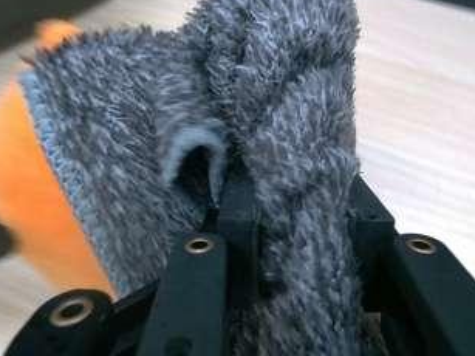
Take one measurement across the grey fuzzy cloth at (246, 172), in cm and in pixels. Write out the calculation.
Physical size ≈ 7.9 cm
Edge pixels: (61, 185), (358, 165)
Size in pixels = √((358 − 61)² + (185 − 165)²) = 298 px
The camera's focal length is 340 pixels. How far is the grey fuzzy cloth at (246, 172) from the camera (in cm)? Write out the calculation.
Distance = focal length × physical size ÷ size in pixels = 340 × 7.9 ÷ 298 = 9.0 cm
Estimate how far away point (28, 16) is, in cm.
30.3
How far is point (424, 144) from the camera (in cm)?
25.5
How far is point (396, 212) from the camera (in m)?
0.222
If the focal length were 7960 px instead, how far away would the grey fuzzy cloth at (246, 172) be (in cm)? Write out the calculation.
Distance = focal length × physical size ÷ size in pixels = 7960 × 7.9 ÷ 298 = 211.0 cm
